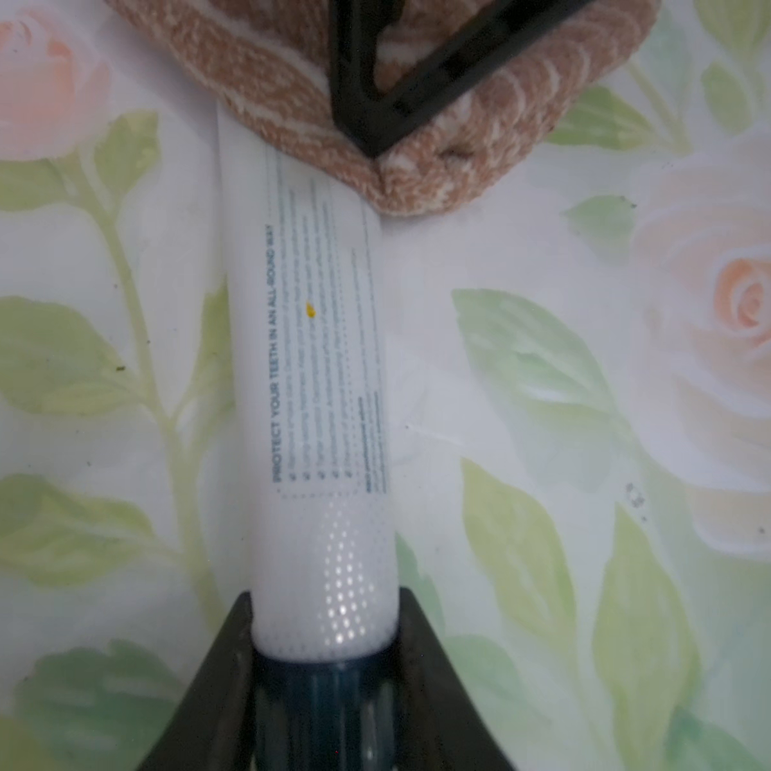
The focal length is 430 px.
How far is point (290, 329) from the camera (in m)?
0.093
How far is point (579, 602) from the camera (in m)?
0.105
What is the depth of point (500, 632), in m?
0.102
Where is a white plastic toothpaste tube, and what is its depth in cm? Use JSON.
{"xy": [301, 229], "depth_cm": 10.1}
